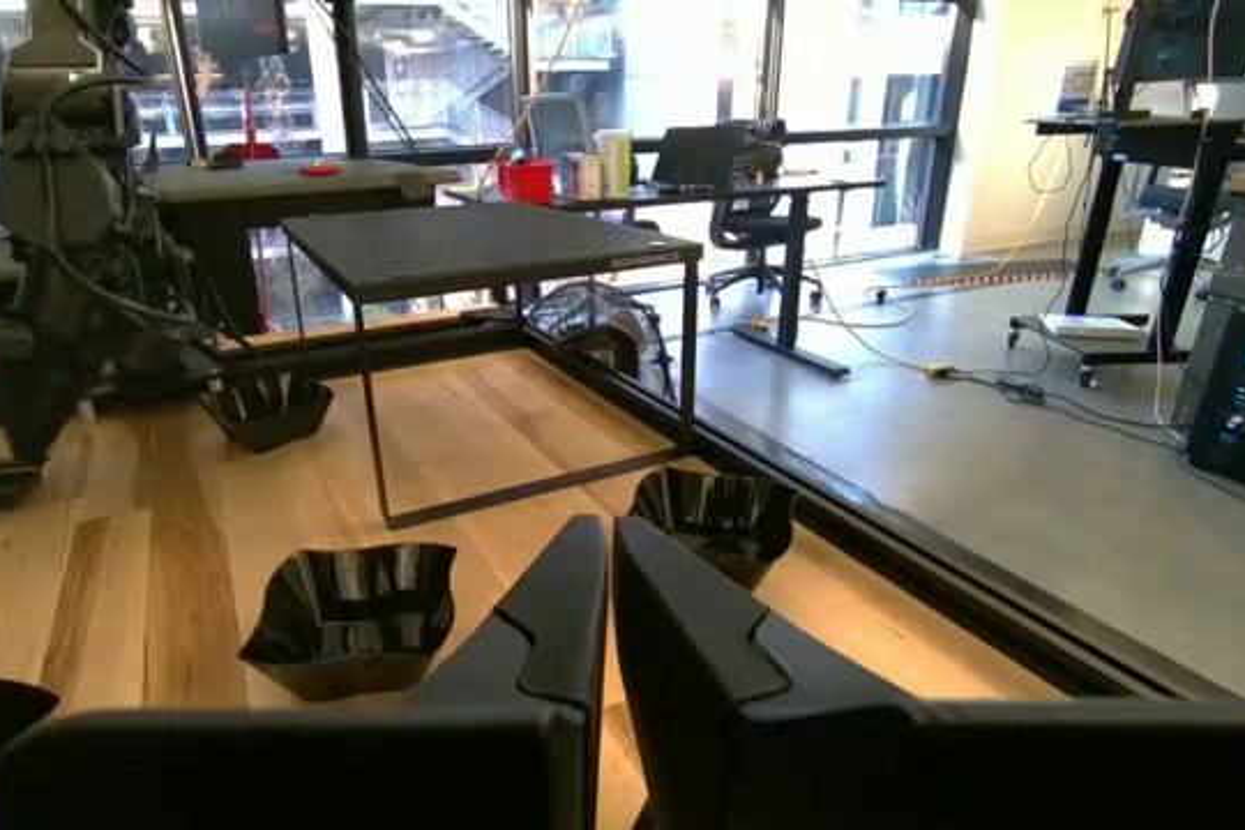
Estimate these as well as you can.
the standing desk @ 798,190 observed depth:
2.708 metres.
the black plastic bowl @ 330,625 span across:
0.088 metres.
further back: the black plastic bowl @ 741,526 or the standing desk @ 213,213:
The standing desk.
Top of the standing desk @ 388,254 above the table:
0.150 metres.
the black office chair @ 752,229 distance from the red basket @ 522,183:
1.640 metres.
